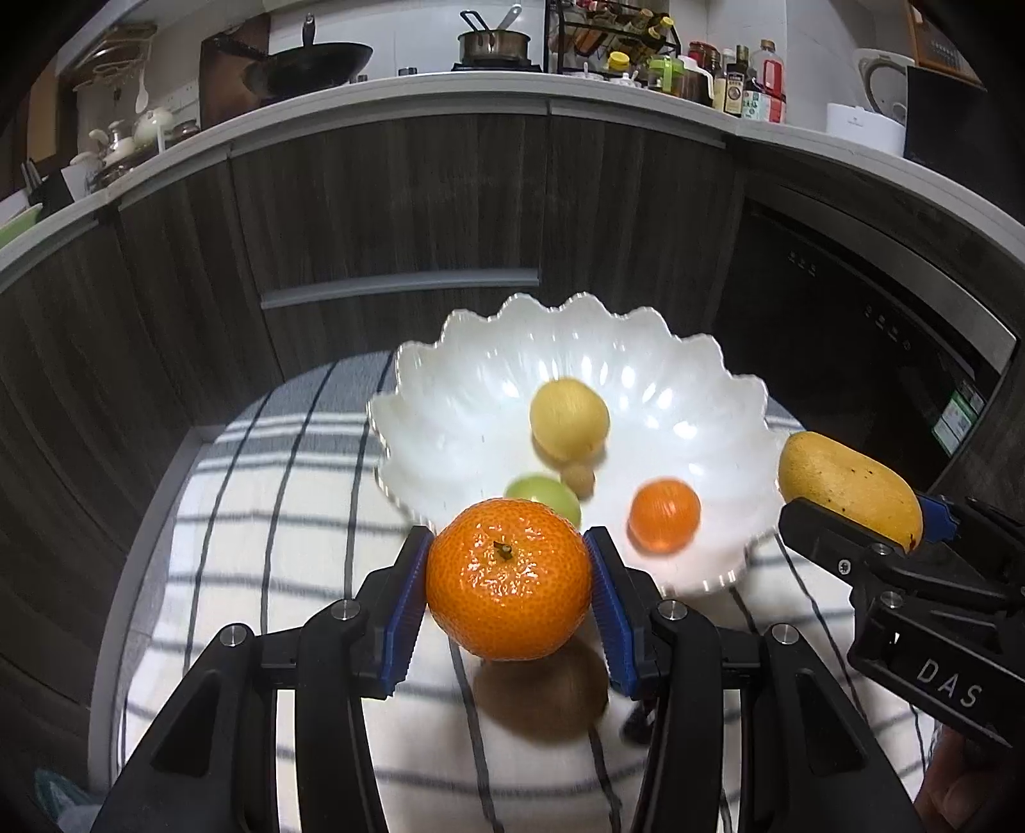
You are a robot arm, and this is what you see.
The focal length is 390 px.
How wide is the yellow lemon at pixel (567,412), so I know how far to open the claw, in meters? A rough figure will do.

0.05 m

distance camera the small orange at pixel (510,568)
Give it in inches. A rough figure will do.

4 in

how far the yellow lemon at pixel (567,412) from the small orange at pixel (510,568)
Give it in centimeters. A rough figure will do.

18 cm

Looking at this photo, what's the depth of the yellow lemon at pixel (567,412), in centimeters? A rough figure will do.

26 cm

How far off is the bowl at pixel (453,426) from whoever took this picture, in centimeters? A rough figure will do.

30 cm

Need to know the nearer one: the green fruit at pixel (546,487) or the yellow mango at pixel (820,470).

the yellow mango

